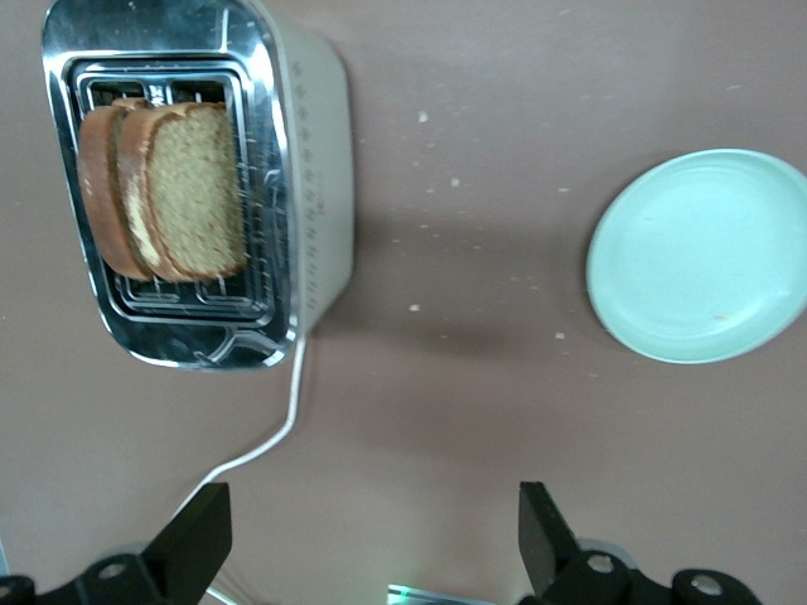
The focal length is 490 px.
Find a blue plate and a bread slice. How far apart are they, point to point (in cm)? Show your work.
Blue plate: at (696, 271), depth ~ 45.4 cm
Bread slice: at (174, 151), depth ~ 27.4 cm
Gap across the image ~ 40.5 cm
Depth gap = 45.4 - 27.4 = 18.0 cm
Total distance = sqrt(gap across the image**2 + depth gap**2) = sqrt(40.5**2 + 18.0**2) = 44.3 cm
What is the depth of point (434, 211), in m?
0.471
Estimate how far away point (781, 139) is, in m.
0.415
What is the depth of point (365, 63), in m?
0.435
